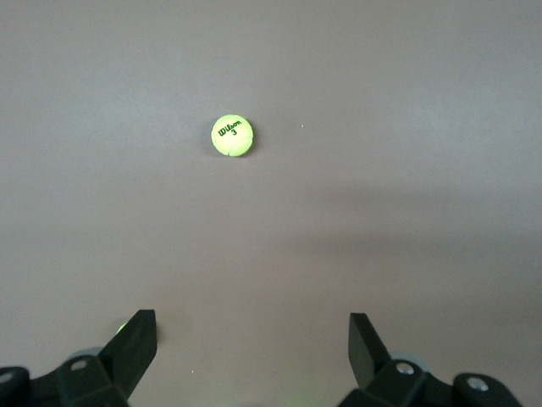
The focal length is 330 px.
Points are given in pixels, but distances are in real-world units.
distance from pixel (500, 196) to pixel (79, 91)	0.792 meters.
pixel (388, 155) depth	0.597 meters.
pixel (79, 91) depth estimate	0.574 meters.
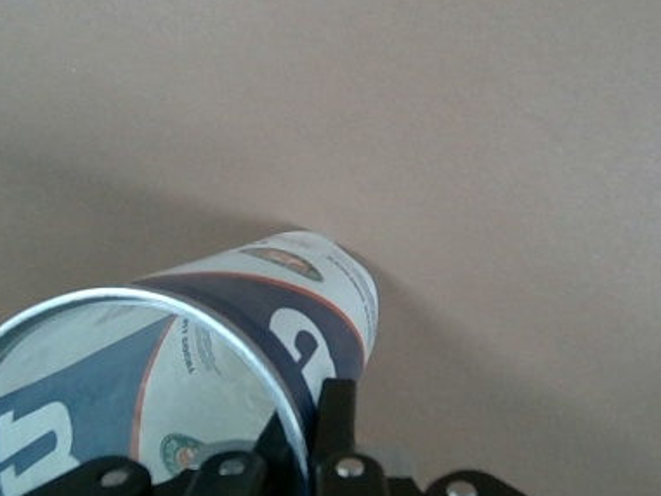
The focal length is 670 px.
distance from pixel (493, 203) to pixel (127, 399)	0.192 meters.
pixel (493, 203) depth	0.321 meters.
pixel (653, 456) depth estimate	0.328 meters.
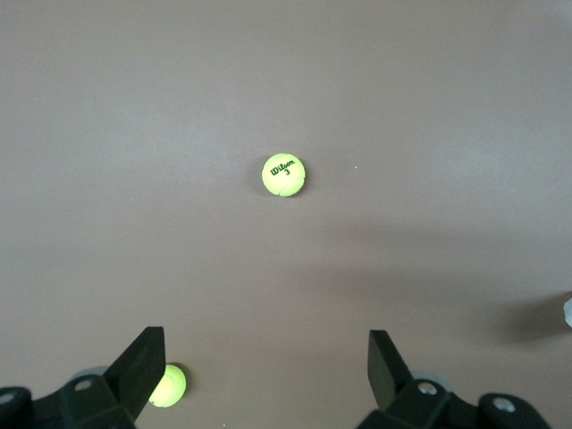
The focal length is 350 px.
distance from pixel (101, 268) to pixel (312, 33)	0.551 meters.
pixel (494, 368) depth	0.621 meters.
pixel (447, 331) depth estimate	0.616 meters.
